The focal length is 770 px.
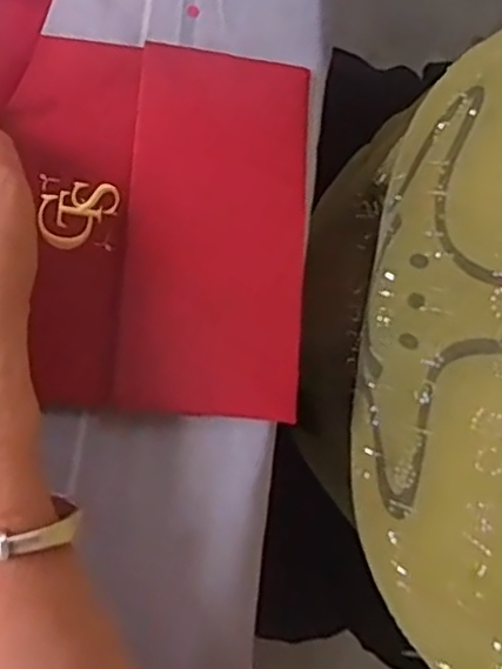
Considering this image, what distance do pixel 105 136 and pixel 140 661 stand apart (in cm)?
18.7

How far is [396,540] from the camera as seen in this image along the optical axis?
29.5cm

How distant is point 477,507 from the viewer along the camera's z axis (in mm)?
276

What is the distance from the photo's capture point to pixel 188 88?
28.9cm

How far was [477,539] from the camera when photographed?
27.2cm

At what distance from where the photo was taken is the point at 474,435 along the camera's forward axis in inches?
11.23

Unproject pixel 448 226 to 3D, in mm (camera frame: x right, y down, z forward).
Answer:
(71, -41, 291)

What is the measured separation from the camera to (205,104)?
0.290 meters

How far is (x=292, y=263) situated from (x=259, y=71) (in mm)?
78

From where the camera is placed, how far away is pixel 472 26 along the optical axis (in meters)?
1.317

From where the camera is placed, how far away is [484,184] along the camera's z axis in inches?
11.00

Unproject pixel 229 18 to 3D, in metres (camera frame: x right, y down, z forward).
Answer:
(-0.008, -0.133, 0.309)

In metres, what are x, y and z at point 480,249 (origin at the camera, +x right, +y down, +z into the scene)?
(0.079, -0.032, 0.284)

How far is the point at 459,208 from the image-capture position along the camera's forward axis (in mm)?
287
